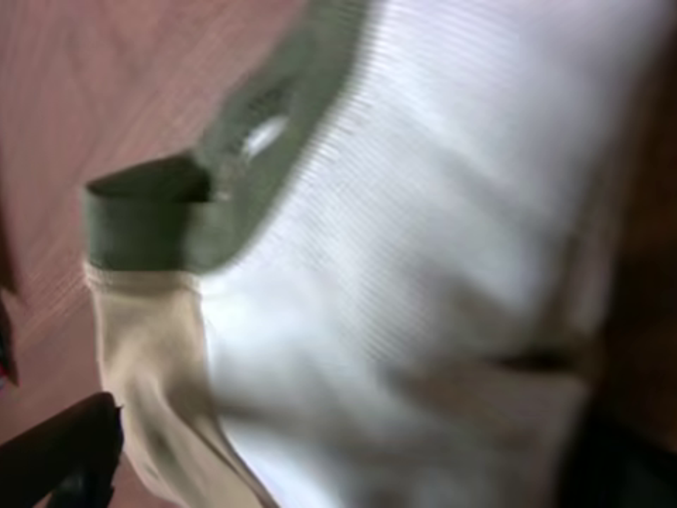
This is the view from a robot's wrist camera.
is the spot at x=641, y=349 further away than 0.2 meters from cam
No
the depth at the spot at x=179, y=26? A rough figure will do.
15 centimeters.
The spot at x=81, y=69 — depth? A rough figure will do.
Maybe 20 centimeters.
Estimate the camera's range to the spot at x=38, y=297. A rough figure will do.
Depth: 29 centimeters.
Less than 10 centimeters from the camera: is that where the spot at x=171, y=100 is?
No
